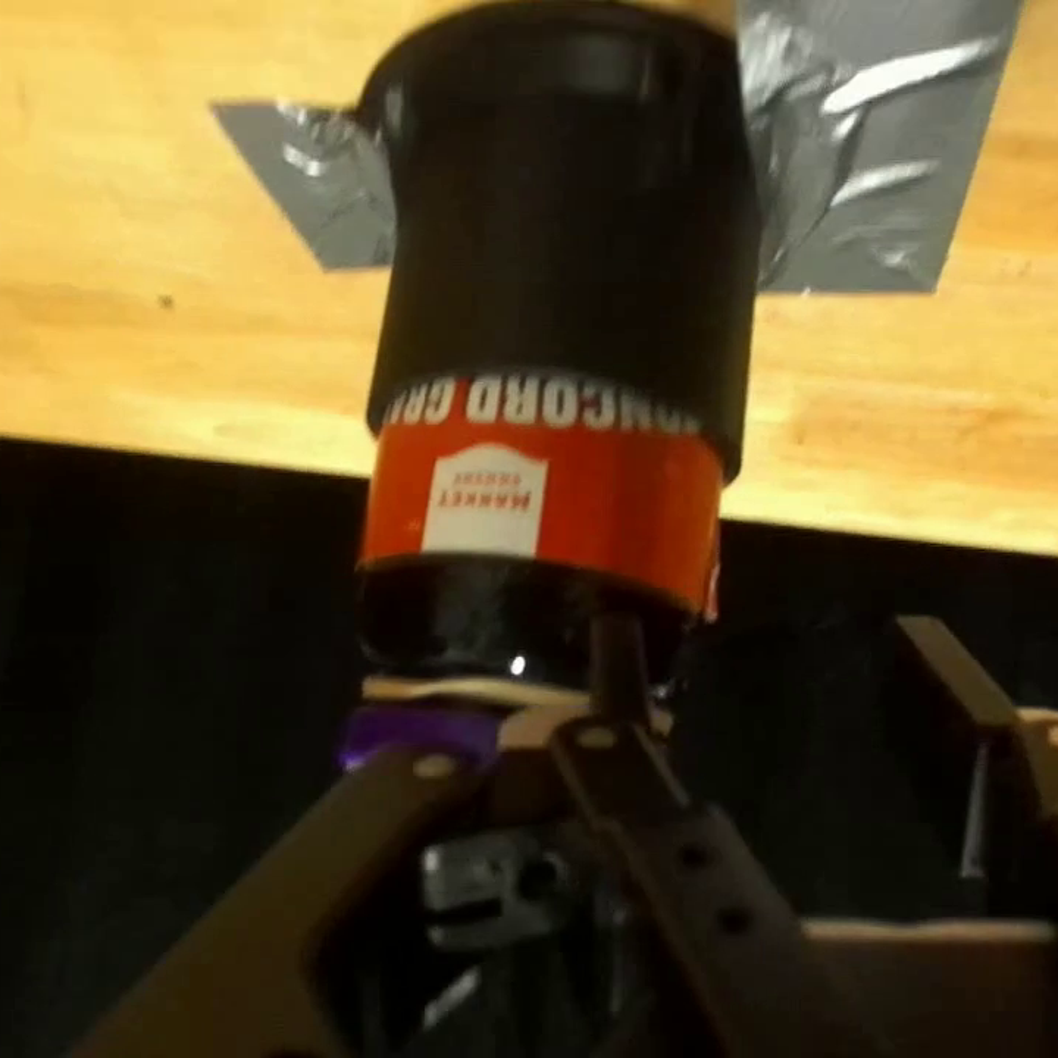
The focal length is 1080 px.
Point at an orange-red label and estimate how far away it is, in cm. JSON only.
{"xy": [542, 468], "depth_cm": 18.7}
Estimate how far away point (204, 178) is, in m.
0.270
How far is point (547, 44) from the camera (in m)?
0.201
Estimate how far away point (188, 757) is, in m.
0.706
